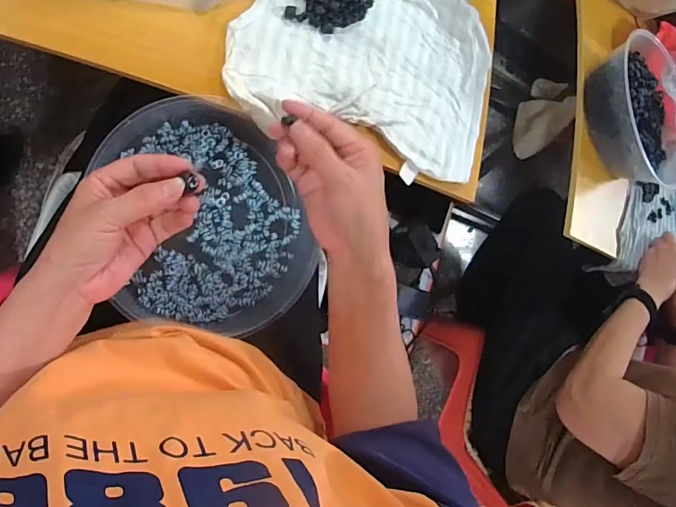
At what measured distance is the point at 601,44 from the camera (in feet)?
2.152

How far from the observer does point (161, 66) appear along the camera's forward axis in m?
0.405

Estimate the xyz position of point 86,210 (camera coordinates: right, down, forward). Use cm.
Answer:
(-16.7, -2.6, 28.8)

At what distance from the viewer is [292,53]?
461 millimetres

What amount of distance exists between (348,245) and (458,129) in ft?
0.872

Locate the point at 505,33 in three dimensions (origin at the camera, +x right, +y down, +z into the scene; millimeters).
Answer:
(488, -581, 1176)

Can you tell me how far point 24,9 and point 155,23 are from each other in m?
0.136

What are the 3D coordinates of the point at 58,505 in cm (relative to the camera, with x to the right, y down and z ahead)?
(-13.4, 13.7, 19.1)

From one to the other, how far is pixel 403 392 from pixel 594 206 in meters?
0.409

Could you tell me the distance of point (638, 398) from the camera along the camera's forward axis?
1.694ft

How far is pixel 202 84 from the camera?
1.380 ft

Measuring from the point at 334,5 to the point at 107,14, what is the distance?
0.779ft

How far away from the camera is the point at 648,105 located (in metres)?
0.634

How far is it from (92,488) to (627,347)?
664 millimetres

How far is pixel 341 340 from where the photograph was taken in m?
0.426

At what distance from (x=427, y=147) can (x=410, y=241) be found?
30.7 centimetres

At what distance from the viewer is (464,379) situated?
85.0 cm

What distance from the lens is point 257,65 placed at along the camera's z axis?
1.465 ft
